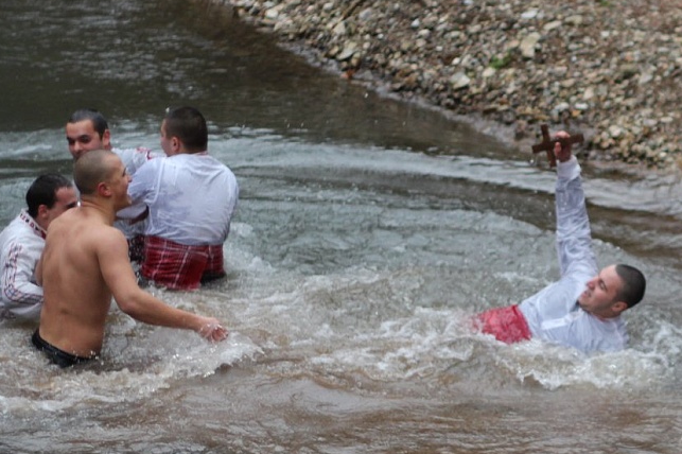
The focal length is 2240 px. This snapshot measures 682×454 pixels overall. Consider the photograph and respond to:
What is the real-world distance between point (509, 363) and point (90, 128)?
10.6 feet

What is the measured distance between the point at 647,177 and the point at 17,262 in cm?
835

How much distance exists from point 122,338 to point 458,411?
2535 millimetres

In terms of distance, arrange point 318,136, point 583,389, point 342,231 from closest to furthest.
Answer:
1. point 583,389
2. point 342,231
3. point 318,136

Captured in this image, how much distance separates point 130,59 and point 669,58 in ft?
24.2

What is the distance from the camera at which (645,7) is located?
24269 millimetres

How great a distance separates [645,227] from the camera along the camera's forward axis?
738 inches

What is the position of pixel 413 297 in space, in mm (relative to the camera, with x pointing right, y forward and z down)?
(507, 15757, 496)

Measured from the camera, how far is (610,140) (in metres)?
21.5

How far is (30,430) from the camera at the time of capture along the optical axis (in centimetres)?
1125

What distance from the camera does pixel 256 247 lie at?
17.5m

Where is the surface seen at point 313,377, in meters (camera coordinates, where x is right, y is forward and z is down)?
(-0.16, 13.00, 0.87)

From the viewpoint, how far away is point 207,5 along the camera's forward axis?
31190 millimetres

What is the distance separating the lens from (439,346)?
1414 centimetres

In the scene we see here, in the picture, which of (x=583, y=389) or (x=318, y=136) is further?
(x=318, y=136)

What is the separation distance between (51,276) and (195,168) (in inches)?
114

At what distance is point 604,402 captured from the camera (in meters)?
12.7

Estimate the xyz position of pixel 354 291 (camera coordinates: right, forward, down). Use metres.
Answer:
(0.10, 15.89, 0.45)

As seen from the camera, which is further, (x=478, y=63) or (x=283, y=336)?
(x=478, y=63)

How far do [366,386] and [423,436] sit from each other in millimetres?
1567

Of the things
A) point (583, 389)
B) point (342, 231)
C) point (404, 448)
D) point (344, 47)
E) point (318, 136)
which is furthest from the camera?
point (344, 47)

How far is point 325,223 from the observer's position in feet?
60.0
